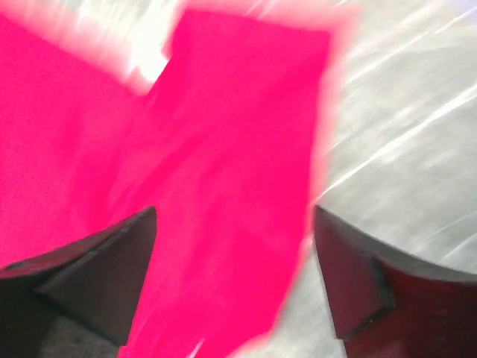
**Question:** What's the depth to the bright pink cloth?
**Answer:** 0.300 m

